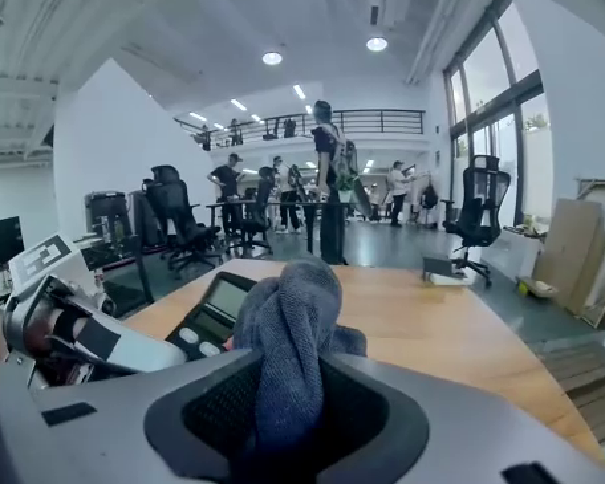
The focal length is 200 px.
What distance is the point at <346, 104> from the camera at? approximately 5.5 m
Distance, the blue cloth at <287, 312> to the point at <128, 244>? approximately 1.6 m
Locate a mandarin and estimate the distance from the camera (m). not found
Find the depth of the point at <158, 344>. approximately 0.1 m
